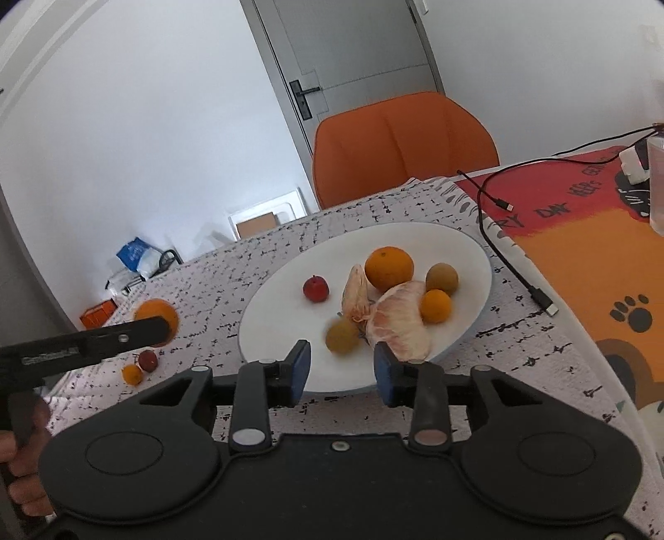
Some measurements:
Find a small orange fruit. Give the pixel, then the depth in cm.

x=435, y=306, 21.5 cm

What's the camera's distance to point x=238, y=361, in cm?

26.9 cm.

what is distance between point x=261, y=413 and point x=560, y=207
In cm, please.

40.6 cm.

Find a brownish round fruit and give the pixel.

x=442, y=278

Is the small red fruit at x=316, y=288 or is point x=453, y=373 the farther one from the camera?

The small red fruit at x=316, y=288.

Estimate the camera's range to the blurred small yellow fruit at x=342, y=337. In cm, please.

22.5 cm.

